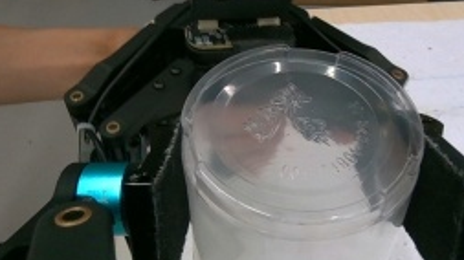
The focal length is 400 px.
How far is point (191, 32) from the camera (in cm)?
17.3
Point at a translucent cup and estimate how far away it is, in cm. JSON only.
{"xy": [301, 140], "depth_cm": 8.7}
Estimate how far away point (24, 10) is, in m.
2.002
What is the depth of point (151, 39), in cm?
16.9
